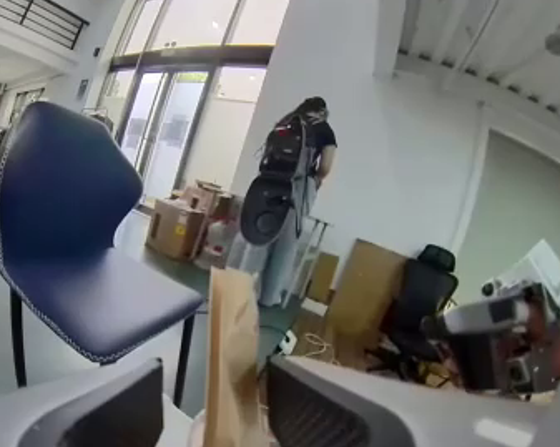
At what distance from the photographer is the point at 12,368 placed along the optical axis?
43.8 cm

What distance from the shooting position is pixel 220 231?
7.469 feet

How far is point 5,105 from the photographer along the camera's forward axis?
12.734ft

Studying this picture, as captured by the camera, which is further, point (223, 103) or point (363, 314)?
point (223, 103)

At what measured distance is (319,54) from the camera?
2619mm

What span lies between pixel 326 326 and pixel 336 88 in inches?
94.32

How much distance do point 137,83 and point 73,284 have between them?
4496 millimetres

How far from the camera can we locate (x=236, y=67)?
10.305 ft

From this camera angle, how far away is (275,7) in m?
3.042

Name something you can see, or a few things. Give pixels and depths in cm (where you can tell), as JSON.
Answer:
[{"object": "blue chair", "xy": [78, 235], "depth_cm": 54.1}, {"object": "pack", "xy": [230, 364]}]

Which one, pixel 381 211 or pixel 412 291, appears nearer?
pixel 412 291

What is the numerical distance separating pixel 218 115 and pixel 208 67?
2.626 feet

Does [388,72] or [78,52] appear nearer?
[388,72]

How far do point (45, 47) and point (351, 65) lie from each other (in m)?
5.491

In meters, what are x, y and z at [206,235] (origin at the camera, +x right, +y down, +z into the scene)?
(-0.694, 0.109, 2.325)

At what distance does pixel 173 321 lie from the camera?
0.504m

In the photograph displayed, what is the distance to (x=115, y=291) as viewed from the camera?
47.0 centimetres

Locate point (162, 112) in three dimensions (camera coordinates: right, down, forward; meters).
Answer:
(-1.764, -1.788, 3.456)
